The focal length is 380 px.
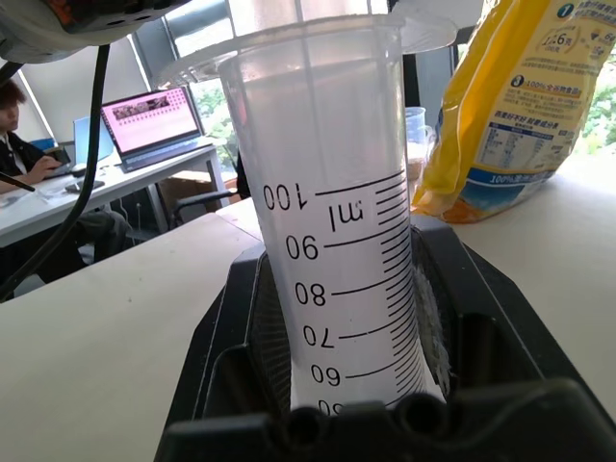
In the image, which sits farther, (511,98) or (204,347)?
(511,98)

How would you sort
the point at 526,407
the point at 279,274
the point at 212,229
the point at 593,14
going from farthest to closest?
the point at 212,229, the point at 593,14, the point at 279,274, the point at 526,407

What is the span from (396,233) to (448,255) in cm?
1.0

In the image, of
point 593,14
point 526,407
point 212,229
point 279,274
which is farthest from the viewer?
point 212,229

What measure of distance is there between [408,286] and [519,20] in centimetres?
28.7

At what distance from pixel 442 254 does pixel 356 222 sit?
0.02m

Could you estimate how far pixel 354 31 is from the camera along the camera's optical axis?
6.4 centimetres

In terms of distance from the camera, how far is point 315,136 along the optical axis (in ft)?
0.22

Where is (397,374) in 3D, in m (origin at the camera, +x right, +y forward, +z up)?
(0.020, 0.081, -0.031)

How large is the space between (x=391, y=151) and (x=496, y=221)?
364 millimetres

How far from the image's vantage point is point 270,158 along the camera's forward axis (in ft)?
0.23

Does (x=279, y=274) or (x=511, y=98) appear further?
(x=511, y=98)

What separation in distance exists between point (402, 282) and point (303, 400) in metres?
0.03

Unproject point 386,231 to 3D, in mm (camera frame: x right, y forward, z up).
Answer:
(16, 71, 0)

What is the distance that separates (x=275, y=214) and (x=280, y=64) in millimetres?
26

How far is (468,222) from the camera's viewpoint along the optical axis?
1.265ft

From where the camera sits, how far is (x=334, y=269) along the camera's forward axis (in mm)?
71

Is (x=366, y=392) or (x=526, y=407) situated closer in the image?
(x=526, y=407)

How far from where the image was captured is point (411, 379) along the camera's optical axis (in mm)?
82

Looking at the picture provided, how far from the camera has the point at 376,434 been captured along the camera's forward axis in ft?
0.18

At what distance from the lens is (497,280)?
0.07 meters

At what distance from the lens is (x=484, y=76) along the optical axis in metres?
0.30

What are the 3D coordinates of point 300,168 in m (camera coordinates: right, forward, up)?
(0.000, 0.068, 0.011)
